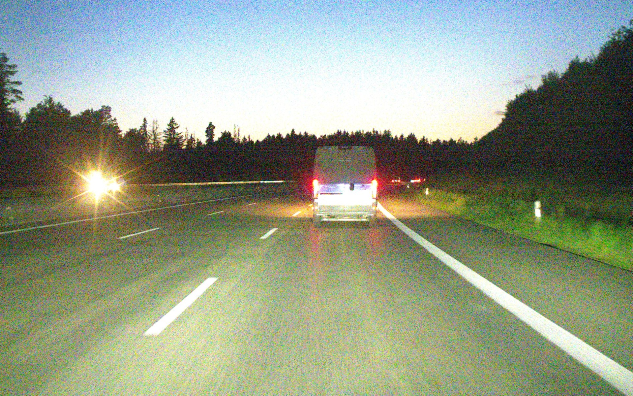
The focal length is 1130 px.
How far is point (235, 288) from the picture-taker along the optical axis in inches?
610

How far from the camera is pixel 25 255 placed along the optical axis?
21.5m

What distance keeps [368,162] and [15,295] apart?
20.1 meters

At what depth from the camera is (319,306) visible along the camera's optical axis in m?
13.5

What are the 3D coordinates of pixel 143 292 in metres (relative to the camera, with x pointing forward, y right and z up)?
(14.99, -2.27, -1.30)

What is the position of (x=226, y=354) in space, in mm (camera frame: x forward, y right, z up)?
(9792, -758, -1379)

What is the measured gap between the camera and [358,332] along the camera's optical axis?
1131 centimetres

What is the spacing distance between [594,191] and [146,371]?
3203cm

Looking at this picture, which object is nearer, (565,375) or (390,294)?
(565,375)

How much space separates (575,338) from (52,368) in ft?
16.5

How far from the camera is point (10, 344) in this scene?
10.3m

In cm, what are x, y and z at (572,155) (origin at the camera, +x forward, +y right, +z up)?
(5705, 1302, 192)

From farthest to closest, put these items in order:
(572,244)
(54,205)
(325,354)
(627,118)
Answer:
(627,118)
(54,205)
(572,244)
(325,354)

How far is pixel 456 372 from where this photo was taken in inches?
350

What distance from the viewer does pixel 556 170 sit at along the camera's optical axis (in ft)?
186

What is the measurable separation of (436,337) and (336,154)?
22.8 meters

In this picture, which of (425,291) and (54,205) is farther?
(54,205)

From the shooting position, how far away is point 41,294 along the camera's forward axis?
14.4 meters

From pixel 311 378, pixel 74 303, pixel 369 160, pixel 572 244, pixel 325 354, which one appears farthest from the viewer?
pixel 369 160

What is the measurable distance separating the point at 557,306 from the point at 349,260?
7.49 meters

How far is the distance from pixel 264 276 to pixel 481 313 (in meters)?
5.21

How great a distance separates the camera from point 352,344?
10.5 metres

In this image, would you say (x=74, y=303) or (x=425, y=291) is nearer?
(x=74, y=303)
